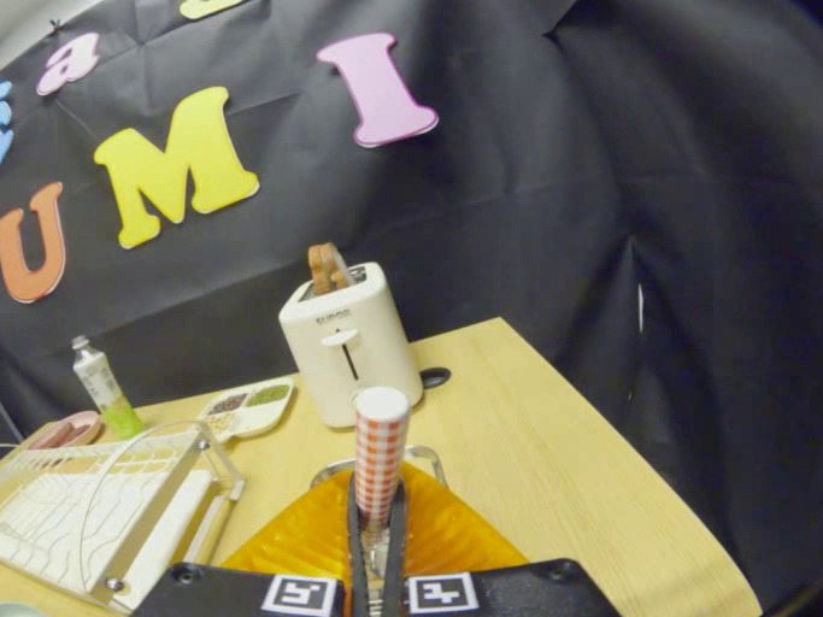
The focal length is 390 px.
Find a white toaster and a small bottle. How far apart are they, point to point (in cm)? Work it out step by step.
White toaster: pixel (342, 328), depth ≈ 38.5 cm
Small bottle: pixel (90, 364), depth ≈ 48.9 cm
Difference in the image plane ≈ 42.8 cm
Depth difference = 48.9 − 38.5 = 10.4 cm
Total distance = √(difference in the image plane² + depth difference²) = √(42.8² + 10.4²) = 44.0 cm
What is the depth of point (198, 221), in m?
0.688
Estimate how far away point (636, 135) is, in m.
0.505
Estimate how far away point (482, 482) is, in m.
0.281
